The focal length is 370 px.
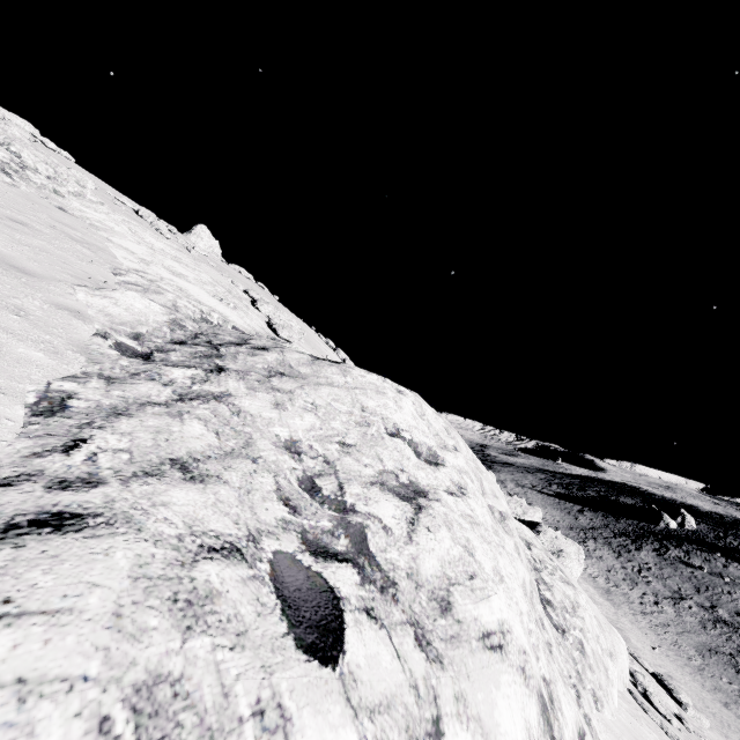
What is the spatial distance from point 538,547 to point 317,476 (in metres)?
10.1

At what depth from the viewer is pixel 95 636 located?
77.1 inches

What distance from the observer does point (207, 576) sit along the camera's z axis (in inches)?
104

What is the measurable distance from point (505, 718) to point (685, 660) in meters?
33.4

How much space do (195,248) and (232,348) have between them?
60.2 feet

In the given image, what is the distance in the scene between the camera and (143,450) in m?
3.47

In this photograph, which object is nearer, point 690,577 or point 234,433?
point 234,433

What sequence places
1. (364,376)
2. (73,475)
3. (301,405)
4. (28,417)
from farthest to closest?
(364,376), (301,405), (28,417), (73,475)

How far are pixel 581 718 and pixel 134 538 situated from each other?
6769 mm

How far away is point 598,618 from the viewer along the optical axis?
36.2ft

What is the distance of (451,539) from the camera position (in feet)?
15.9

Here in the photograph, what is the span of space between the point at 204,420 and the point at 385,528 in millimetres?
2529

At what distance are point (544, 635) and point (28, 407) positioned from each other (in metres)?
7.79

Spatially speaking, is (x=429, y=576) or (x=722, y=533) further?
(x=722, y=533)

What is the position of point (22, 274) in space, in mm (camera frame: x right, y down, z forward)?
(-5319, -1460, 5664)

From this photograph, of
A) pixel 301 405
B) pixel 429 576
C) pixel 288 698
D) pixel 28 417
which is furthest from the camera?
pixel 301 405

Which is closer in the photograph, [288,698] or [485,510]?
[288,698]

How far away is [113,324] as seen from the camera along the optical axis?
5.93m

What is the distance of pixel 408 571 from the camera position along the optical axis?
13.7 ft

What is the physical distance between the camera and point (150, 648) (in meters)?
2.06

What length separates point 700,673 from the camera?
23.9 m

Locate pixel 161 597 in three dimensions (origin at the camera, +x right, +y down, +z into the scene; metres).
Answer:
(-1.31, 1.42, 2.32)

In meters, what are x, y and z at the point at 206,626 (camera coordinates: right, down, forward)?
(-1.04, 1.63, 2.35)
